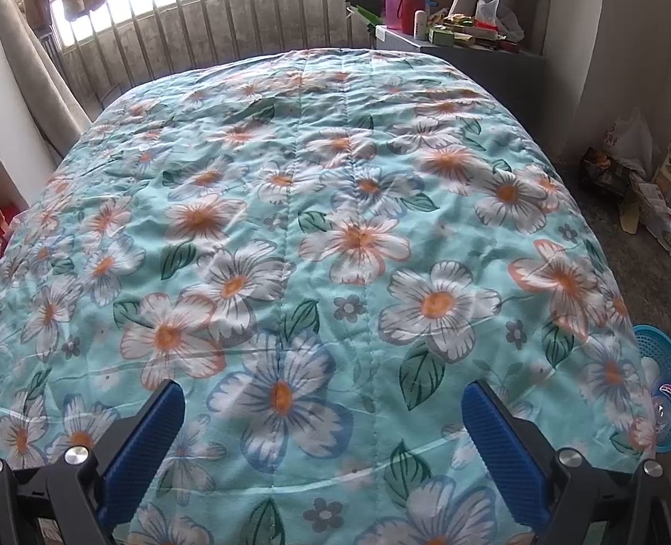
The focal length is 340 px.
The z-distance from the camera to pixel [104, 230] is 25.0 cm.
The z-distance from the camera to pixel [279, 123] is 33.9 cm.
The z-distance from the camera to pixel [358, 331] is 18.7 cm.
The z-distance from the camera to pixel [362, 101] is 34.3 cm.
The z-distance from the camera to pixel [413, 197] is 25.3 cm.
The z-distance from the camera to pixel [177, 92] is 42.6 cm.
